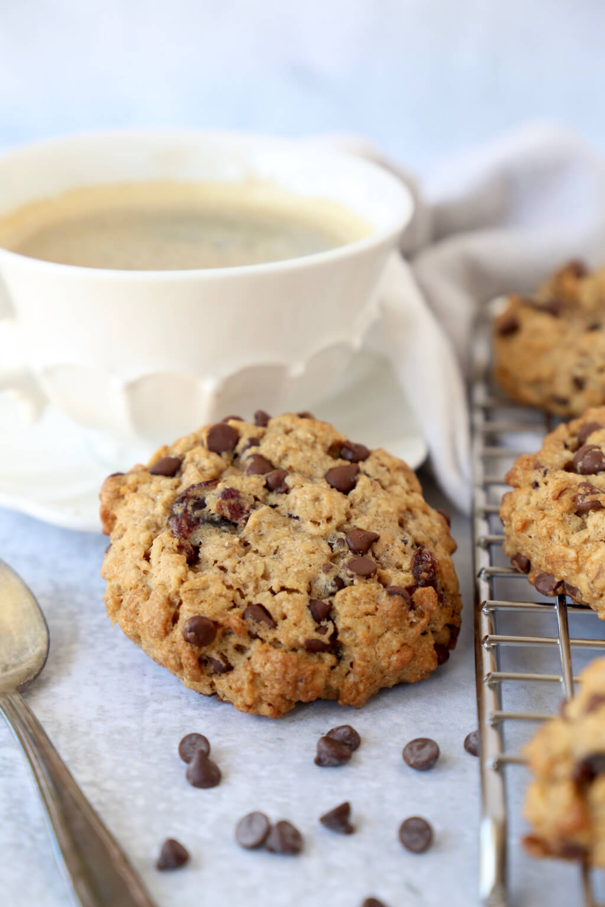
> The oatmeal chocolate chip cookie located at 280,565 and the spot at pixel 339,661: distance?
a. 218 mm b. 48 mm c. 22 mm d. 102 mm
c
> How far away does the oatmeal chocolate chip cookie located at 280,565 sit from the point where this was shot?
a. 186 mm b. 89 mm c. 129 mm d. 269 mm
d
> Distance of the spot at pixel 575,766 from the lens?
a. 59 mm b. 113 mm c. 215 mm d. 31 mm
c
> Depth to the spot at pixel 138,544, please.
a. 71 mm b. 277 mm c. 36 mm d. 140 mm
b
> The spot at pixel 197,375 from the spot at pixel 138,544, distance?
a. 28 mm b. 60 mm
b
